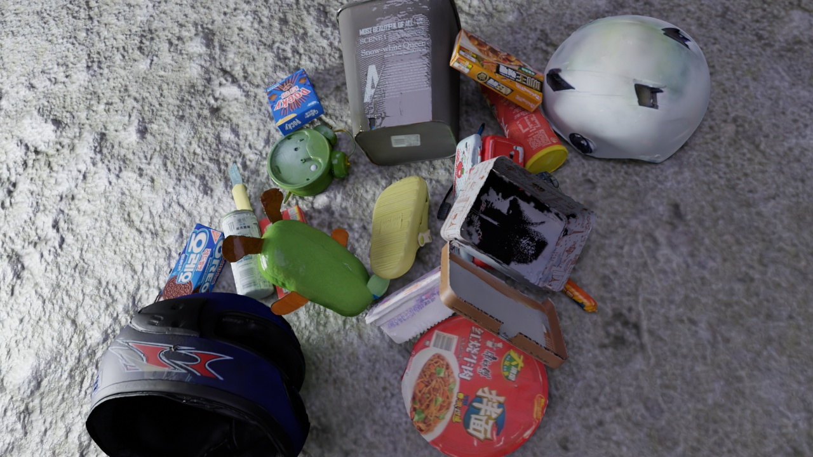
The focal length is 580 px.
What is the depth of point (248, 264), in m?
0.941
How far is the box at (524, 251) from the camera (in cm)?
77.3
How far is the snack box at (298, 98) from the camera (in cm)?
105.8
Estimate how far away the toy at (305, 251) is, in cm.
89.5
